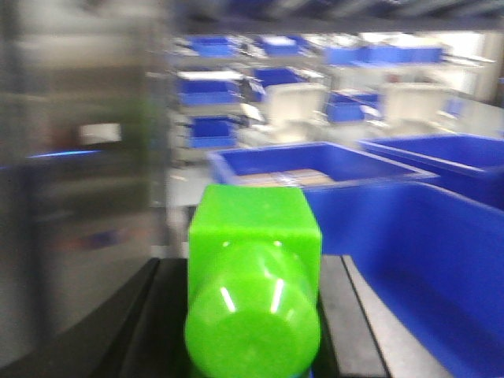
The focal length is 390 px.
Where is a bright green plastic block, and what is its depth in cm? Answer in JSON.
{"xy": [252, 237], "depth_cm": 9.4}
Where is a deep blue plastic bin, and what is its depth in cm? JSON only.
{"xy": [417, 261], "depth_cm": 64.3}
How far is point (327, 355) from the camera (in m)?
0.08
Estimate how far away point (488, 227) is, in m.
0.48
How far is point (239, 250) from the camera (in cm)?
9.1
